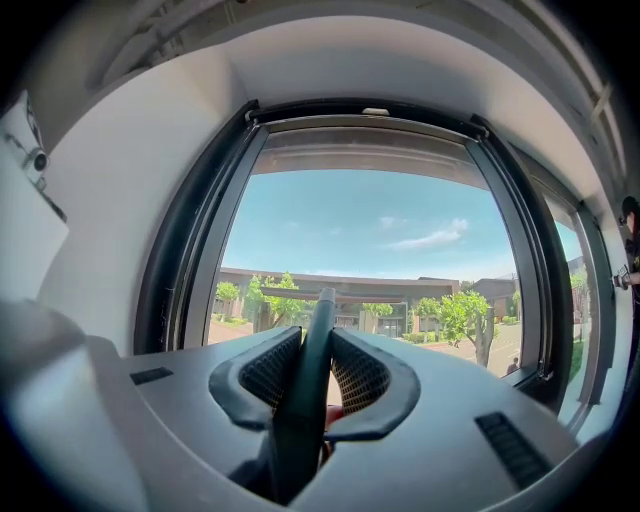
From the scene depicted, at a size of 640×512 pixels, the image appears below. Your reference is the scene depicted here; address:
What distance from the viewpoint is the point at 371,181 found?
1.307 ft

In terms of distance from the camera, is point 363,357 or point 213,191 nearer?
point 363,357

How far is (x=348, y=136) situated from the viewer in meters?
0.457

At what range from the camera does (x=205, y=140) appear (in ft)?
0.984

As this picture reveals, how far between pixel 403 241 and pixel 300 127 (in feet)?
1.729

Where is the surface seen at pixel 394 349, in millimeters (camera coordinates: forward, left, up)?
(64, -39, -49)

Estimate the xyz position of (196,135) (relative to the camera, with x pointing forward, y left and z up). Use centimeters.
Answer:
(26.6, 31.1, 30.4)

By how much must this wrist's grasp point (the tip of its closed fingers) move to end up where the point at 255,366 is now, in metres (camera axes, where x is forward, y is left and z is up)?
(-0.052, 0.020, 0.003)

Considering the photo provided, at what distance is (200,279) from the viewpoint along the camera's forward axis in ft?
0.862

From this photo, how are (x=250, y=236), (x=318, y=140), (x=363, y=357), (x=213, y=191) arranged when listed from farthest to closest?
(x=318, y=140), (x=250, y=236), (x=213, y=191), (x=363, y=357)

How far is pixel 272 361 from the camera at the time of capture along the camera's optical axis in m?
0.066

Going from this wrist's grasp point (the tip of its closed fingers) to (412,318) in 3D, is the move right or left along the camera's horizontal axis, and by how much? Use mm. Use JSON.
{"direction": "right", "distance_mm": 213}

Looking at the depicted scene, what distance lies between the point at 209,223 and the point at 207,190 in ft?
0.249

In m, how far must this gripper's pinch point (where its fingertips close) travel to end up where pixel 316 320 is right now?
0.010

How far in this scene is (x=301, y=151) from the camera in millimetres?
465

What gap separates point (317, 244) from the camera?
36.3 centimetres

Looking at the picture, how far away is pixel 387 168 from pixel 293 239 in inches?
14.04

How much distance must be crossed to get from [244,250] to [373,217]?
1.117 ft

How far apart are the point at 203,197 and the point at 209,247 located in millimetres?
111

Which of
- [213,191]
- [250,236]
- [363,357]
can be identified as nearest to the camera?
[363,357]

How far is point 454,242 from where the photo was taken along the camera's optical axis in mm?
302

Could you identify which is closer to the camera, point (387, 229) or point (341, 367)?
point (341, 367)

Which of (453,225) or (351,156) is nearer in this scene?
(453,225)

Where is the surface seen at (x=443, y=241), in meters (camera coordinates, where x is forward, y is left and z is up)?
(0.310, -0.312, 0.029)

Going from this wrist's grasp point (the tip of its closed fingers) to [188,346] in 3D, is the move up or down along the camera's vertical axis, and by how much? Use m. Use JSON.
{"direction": "down", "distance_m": 0.130}

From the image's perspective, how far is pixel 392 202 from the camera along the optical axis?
1.206 feet

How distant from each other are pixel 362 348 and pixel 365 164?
49.4cm
